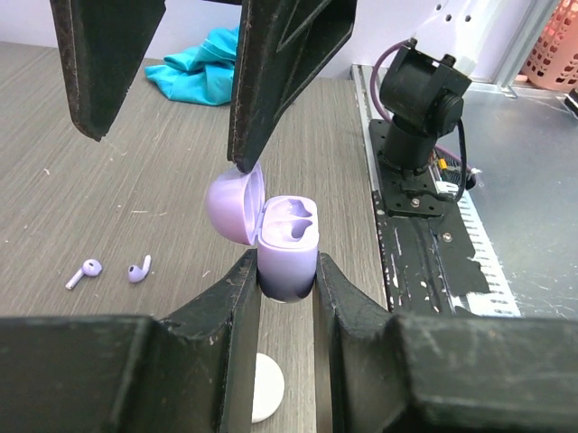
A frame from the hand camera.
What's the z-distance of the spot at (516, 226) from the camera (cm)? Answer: 42.2cm.
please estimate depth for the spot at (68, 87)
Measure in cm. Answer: 11.4cm.
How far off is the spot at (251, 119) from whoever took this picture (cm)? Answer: 10.6cm.
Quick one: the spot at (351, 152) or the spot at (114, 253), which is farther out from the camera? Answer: The spot at (351, 152).
